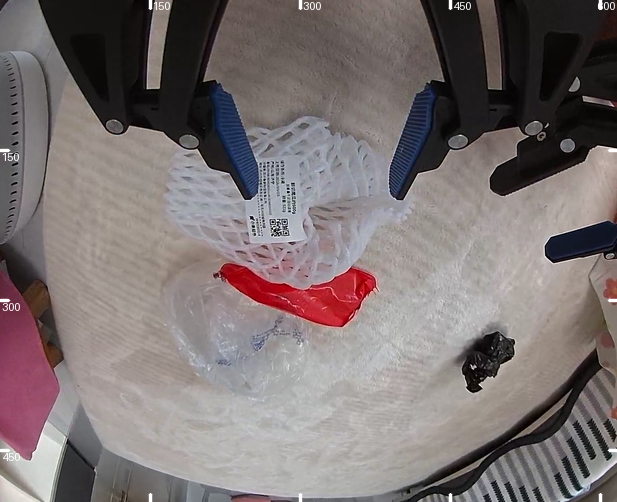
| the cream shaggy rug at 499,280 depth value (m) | 0.280 |
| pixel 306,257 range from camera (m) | 0.189 |
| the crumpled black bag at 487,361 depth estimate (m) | 0.293 |
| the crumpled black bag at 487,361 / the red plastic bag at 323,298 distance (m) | 0.263 |
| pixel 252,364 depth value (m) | 0.265 |
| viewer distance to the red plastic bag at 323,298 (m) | 0.246 |
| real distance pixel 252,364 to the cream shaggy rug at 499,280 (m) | 0.313 |
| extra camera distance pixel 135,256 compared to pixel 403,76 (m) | 0.064 |
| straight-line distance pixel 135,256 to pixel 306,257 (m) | 0.186 |
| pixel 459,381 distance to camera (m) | 0.385 |
